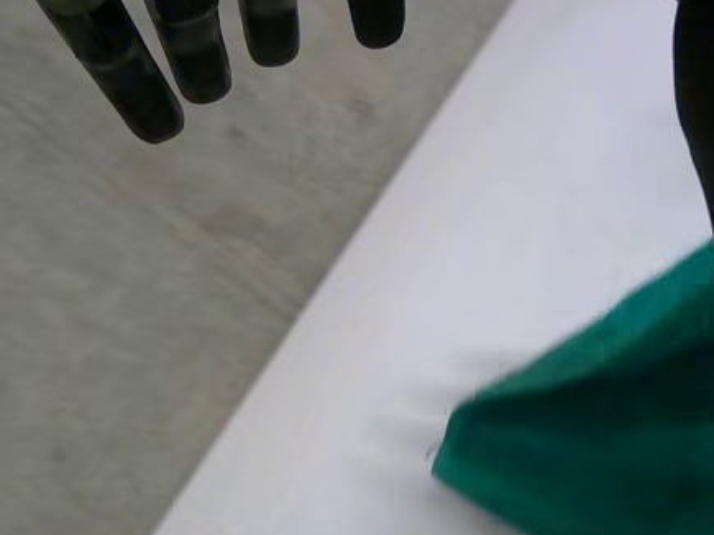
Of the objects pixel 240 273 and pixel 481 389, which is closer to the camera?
pixel 481 389

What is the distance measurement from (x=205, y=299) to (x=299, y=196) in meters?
0.134

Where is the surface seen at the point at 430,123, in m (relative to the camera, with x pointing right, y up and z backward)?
(0.080, 0.154, -0.696)

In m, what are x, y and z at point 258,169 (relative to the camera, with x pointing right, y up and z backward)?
(-0.091, 0.091, -0.612)

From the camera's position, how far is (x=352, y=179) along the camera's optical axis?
654 millimetres

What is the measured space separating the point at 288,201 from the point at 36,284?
226 millimetres

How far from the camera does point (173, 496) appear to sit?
0.557 m

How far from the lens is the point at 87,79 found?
1.813 feet

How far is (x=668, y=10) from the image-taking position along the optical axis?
42.3 cm

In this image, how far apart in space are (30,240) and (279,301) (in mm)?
212

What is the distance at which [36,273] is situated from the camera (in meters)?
0.524

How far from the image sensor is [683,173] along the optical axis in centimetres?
30.0

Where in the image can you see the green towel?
(690, 498)

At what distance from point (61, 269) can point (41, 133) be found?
0.361ft

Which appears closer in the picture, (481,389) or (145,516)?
(481,389)

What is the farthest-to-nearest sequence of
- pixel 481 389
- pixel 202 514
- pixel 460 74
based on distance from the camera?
pixel 460 74, pixel 202 514, pixel 481 389

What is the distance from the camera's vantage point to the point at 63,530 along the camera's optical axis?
521 mm

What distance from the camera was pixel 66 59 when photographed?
1.789 feet
